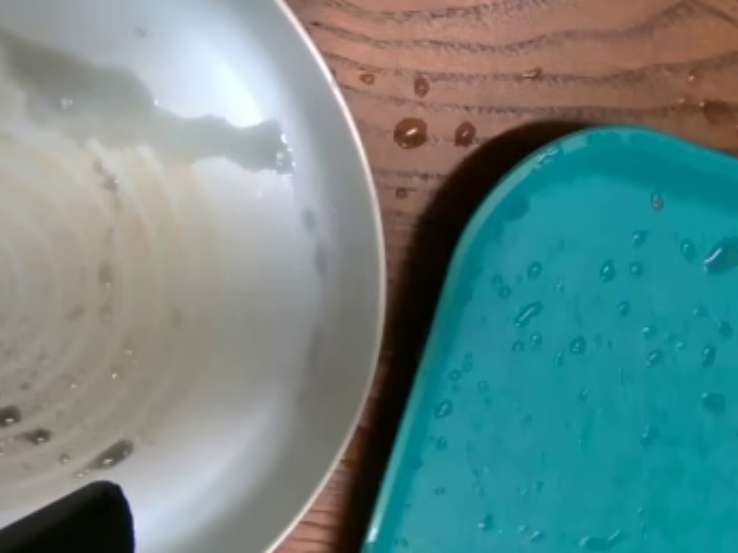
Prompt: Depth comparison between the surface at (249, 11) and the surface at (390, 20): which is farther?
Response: The surface at (390, 20)

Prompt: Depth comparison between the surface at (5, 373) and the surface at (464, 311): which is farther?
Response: The surface at (464, 311)

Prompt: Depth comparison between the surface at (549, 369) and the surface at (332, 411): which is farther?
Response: The surface at (549, 369)

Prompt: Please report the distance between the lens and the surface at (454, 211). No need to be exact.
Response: About 7 inches

